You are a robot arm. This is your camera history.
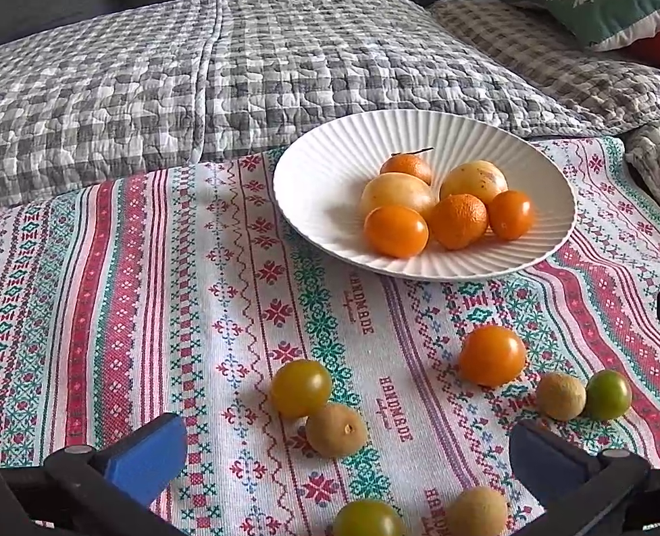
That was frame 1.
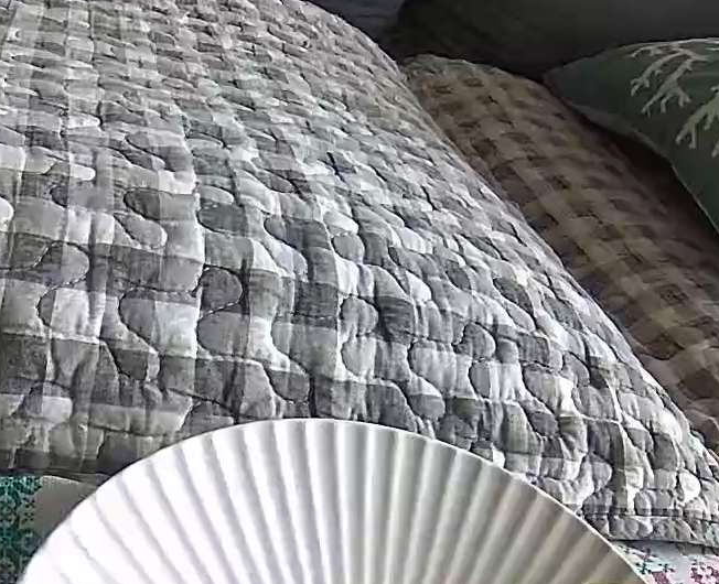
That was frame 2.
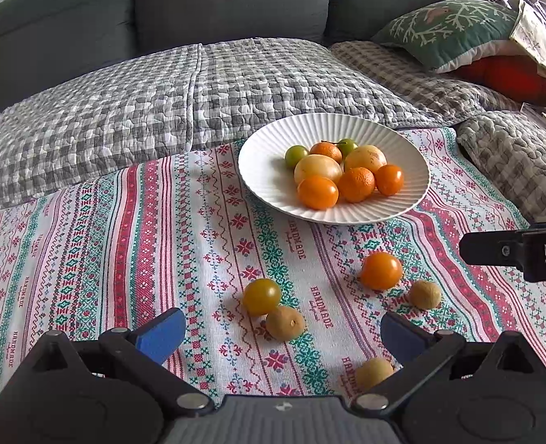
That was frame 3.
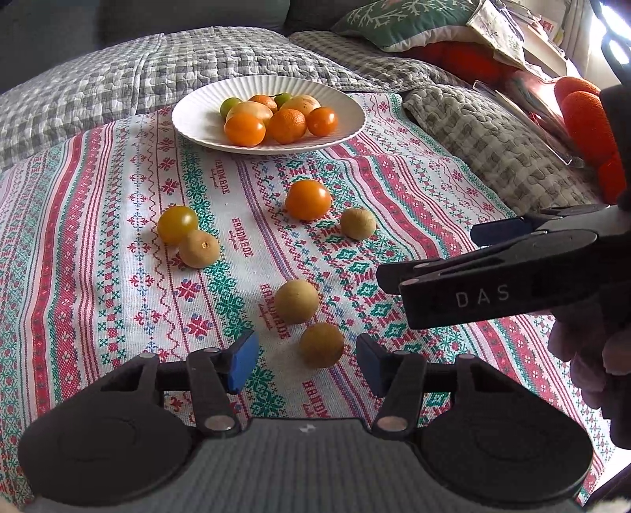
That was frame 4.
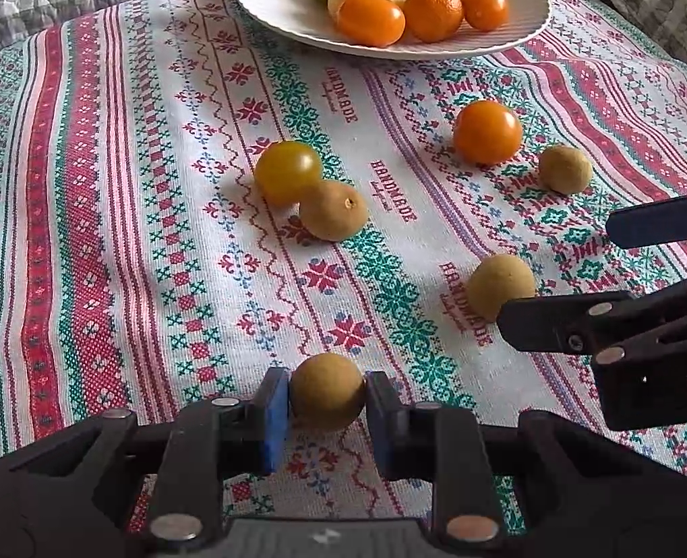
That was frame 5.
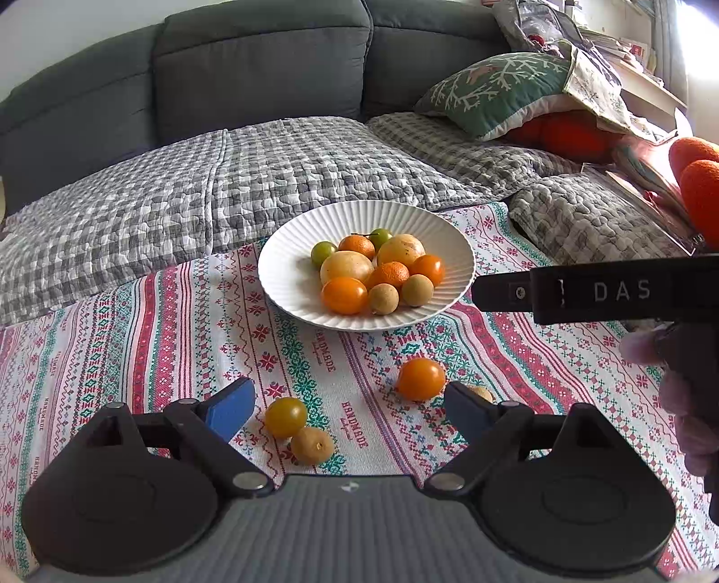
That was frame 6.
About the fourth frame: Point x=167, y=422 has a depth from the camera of 5.6 centimetres.
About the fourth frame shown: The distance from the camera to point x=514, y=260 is 8.7 centimetres.
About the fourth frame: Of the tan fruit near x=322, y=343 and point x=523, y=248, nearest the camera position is point x=523, y=248.
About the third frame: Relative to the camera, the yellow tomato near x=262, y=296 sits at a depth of 23.1 centimetres.
